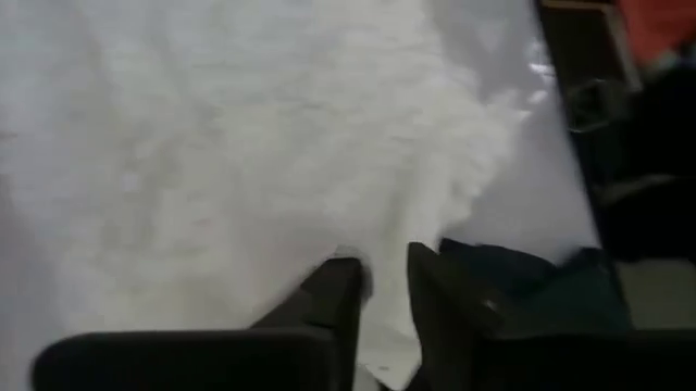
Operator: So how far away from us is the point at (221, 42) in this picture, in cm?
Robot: about 27.6 centimetres
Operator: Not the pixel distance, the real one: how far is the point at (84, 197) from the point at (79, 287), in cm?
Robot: about 5.6 centimetres
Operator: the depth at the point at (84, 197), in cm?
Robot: about 22.2 centimetres
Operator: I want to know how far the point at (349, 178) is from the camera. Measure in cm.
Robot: about 28.7 centimetres
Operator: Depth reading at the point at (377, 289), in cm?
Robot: about 26.1 centimetres
